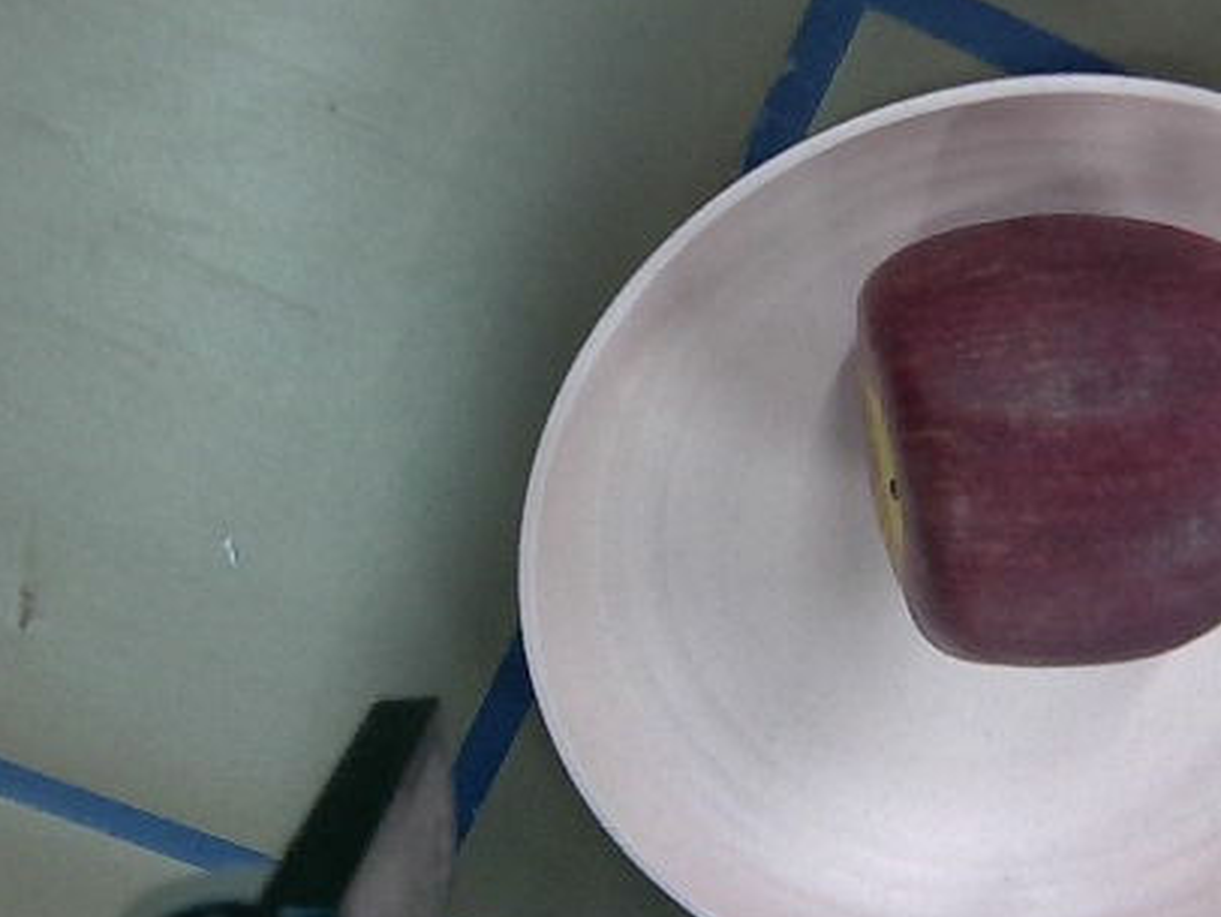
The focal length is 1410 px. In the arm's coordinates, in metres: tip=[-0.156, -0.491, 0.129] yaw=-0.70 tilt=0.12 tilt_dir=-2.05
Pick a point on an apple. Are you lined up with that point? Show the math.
Apple: at (1078, 377)
Going straight down, the gripper lands at: (818, 390)
Gap right in the picture ≈ 0.035 m
Gap up in the picture ≈ 0.022 m
Picture right, in the arm's axes = (cos(yaw), sin(yaw)) = (cos(-0.70), sin(-0.70)) = (0.765, -0.644)
Picture up, in the arm's axes = (-sin(yaw), cos(yaw)) = (0.644, 0.765)
Move = gap right * picture right + gap up * picture up = 0.035 * (0.765, -0.644) + 0.022 * (0.644, 0.765) = (0.041, -0.006) m
Goal = tip + move = (-0.156, -0.491) + (0.041, -0.006) = (-0.115, -0.497) m
Distance to move = sqrt(0.041^2 + (-0.006)^2) = 0.041 m
Lined up (within 0.02 m)? 0.041 >= 0.02, so no
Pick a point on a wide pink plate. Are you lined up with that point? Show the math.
Wide pink plate: at (909, 822)
Going straight down, the gripper lands at: (818, 390)
Gap right in the picture ≈ 0.019 m
Gap up in the picture ≈ -0.100 m
Picture right, in the arm's axes = (cos(yaw), sin(yaw)) = (cos(-0.70), sin(-0.70)) = (0.765, -0.644)
Picture up, in the arm's axes = (-sin(yaw), cos(yaw)) = (0.644, 0.765)
Move = gap right * picture right + gap up * picture up = 0.019 * (0.765, -0.644) + (-0.100) * (0.644, 0.765) = (-0.050, -0.089) m
Goal = tip + move = (-0.156, -0.491) + (-0.050, -0.089) = (-0.206, -0.580) m
Distance to move = sqrt((-0.050)^2 + (-0.089)^2) = 0.102 m
Lined up (within 0.02 m)? 0.102 >= 0.02, so no
